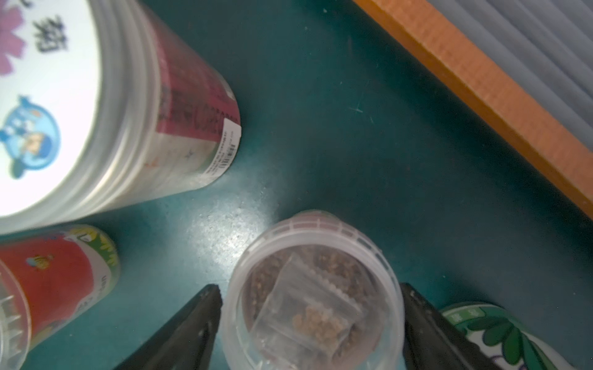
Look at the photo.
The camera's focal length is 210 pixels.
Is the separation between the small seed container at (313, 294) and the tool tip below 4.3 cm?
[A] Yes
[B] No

[A]

